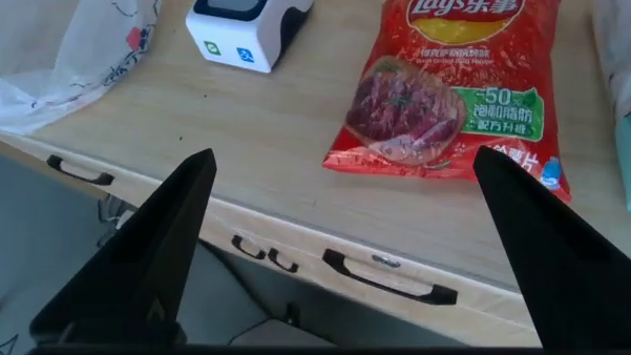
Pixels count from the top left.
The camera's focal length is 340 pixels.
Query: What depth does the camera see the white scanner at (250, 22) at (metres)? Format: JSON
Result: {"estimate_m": 0.332}
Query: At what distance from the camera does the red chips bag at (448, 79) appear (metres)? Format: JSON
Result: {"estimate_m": 0.246}
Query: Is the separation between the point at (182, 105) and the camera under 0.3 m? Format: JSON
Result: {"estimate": false}
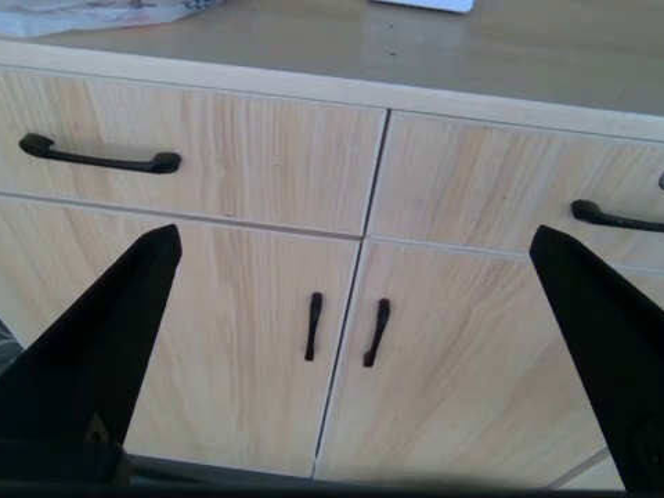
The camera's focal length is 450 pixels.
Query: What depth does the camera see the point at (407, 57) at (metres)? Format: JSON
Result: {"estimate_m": 0.328}
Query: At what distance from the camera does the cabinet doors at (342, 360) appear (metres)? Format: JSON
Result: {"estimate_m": 0.570}
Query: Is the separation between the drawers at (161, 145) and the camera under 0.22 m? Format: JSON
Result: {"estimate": false}
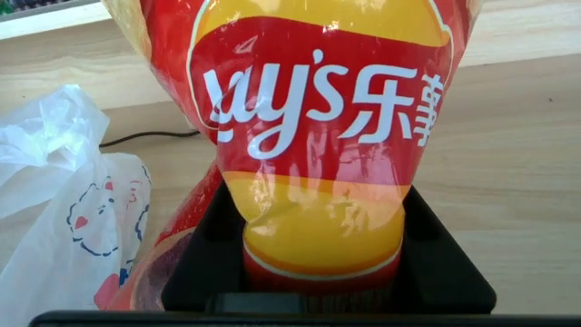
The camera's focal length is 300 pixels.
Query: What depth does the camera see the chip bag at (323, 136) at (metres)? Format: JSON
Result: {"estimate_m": 0.062}
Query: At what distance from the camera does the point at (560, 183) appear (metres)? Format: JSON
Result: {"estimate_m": 0.263}
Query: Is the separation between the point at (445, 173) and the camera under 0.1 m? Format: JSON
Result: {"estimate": false}
